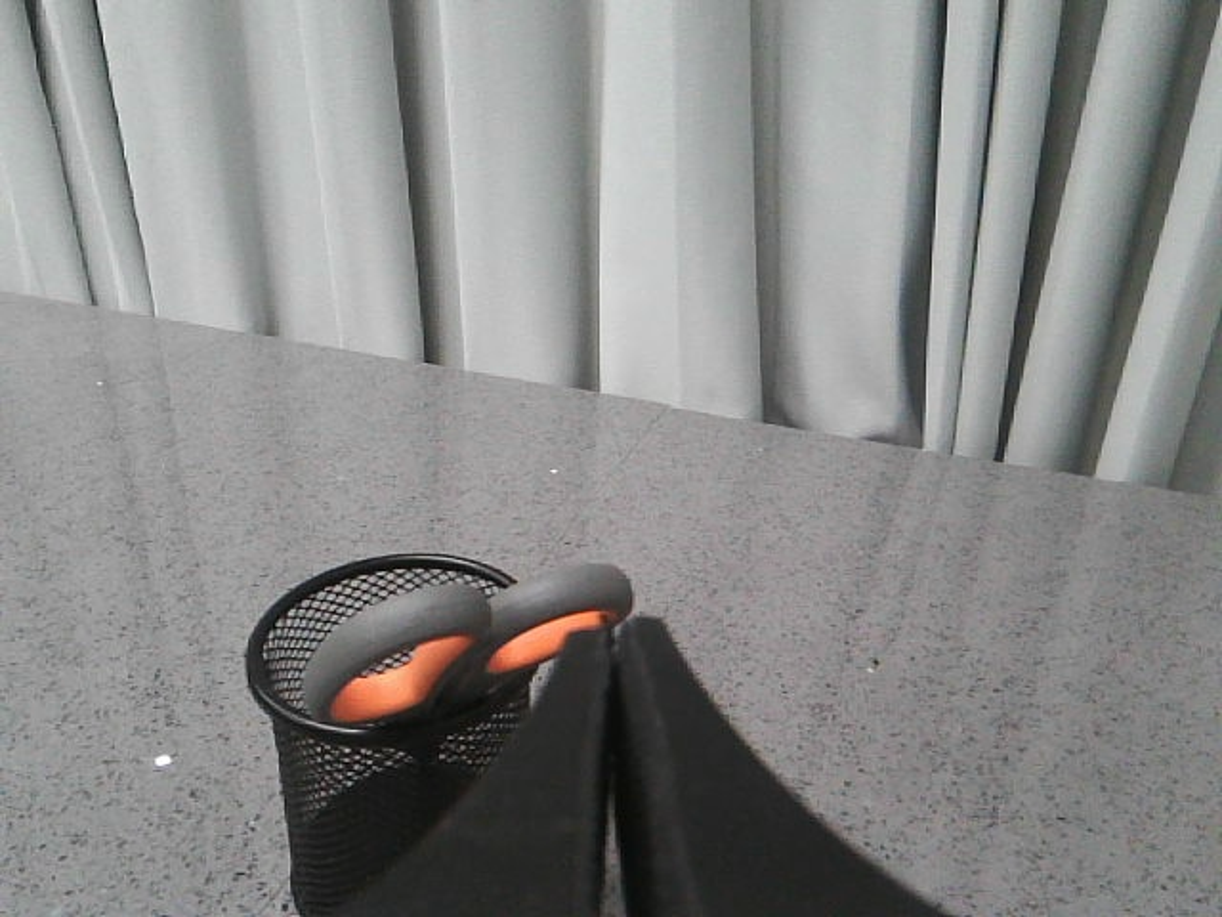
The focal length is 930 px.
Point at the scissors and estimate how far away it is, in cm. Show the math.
Location: (426, 677)
Endpoints: (301, 675), (626, 614)
Apparent size = √((626 − 301)² + (675 − 614)²) = 331 px
Actual size ≈ 7.4 cm
Distance from the camera = focal length × actual size / apparent size = 930 × 7.4 / 331 = 20.8 cm
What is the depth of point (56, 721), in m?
0.386
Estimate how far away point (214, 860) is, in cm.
32.7
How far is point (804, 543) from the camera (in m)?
0.540
